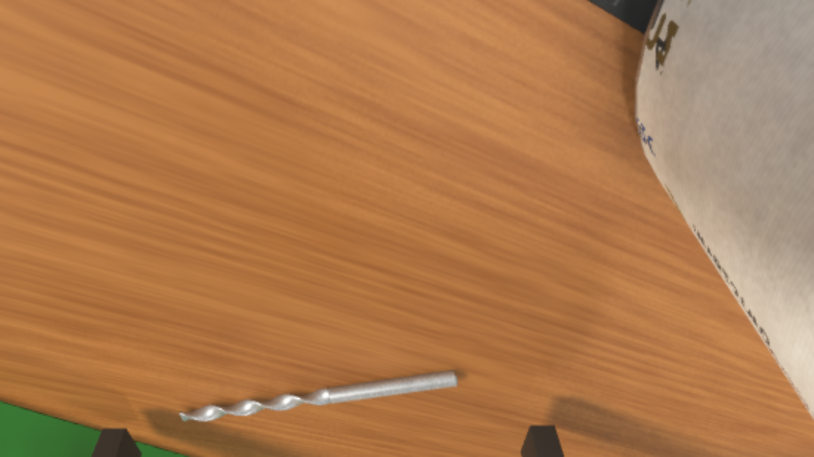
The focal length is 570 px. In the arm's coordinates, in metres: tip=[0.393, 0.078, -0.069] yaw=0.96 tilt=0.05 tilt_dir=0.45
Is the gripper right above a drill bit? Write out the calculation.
Drill bit: at (330, 395)
Going straight down, the gripper lands at: (328, 403)
Offset right in the picture ~ 0.001 m
Offset up in the picture ~ 0.008 m
Picture right, in the arm's axes = (cos(yaw), sin(yaw)) = (cos(0.96), sin(0.96)) = (0.574, 0.819)
Picture up, in the arm's axes = (-sin(yaw), cos(yaw)) = (-0.819, 0.574)
Move = offset right * picture right + offset up * picture up = 0.001 * (0.574, 0.819) + 0.008 * (-0.819, 0.574) = (-0.006, 0.005) m
New position = tip + move = (0.393, 0.078) + (-0.006, 0.005) = (0.387, 0.083) m
Length of the move = sqrt((-0.006)**2 + 0.005**2) = 0.008 m
Lined up (within 0.02 m)? 0.008 < 0.02, so yes
